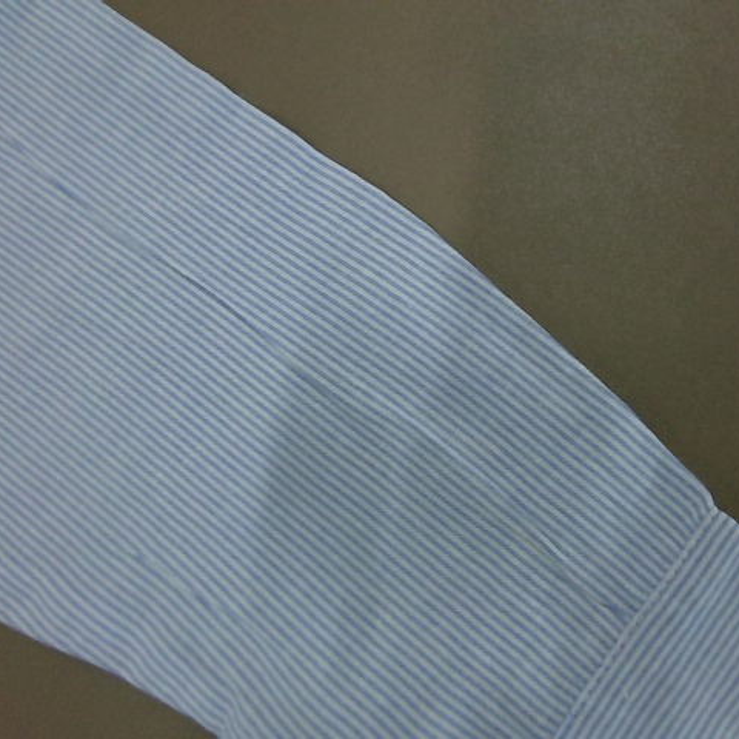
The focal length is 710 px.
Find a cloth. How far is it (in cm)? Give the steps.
Position in the image: (297, 484)
Endpoints: (154, 695), (453, 250)
Apparent span = √((453 - 154)² + (695 - 250)²) = 536 px
Real span ≈ 14.2 cm
Depth = focal length × real span / apparent span = 710 × 14.2 / 536 = 18.8 cm
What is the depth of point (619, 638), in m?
0.181
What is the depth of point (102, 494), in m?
0.195
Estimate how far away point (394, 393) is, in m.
0.191
